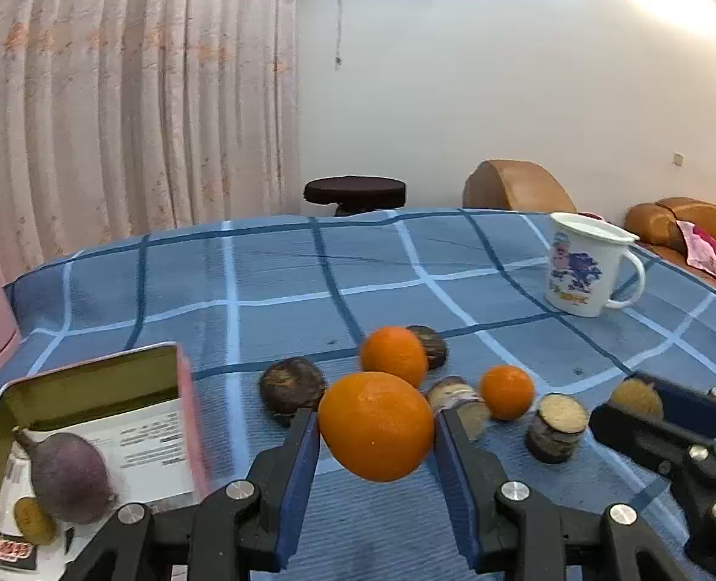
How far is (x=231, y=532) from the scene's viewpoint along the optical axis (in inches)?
2.35

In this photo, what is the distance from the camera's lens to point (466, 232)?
46.7cm

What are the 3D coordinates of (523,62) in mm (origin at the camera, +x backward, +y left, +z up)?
(-1989, -1076, 1568)

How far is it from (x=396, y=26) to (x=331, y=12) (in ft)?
1.547

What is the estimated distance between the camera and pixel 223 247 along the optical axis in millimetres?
402

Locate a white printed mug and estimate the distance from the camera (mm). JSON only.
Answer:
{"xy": [588, 264], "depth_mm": 326}

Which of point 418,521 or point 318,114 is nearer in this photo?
point 418,521

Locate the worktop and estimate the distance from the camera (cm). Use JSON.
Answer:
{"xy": [273, 295], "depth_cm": 37.3}

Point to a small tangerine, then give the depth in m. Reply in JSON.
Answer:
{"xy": [506, 391], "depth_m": 0.210}

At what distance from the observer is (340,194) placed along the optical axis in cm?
207.9

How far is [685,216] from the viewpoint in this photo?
1.800m

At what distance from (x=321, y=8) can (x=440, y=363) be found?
9.096ft

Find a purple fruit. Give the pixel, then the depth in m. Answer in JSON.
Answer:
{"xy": [70, 476], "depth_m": 0.119}

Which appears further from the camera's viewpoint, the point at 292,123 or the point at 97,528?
the point at 292,123

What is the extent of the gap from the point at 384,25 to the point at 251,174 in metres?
1.391

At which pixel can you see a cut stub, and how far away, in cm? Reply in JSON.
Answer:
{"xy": [558, 434], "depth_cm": 17.3}

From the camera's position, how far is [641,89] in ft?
5.820

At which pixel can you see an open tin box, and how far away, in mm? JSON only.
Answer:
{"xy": [85, 385], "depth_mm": 197}

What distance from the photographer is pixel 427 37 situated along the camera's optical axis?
206.6cm

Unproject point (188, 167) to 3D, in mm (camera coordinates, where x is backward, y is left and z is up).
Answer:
(-1461, 746, 551)

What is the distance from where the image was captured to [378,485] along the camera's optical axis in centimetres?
17.7

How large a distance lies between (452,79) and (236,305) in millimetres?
2443

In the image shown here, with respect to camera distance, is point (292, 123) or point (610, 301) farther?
point (292, 123)
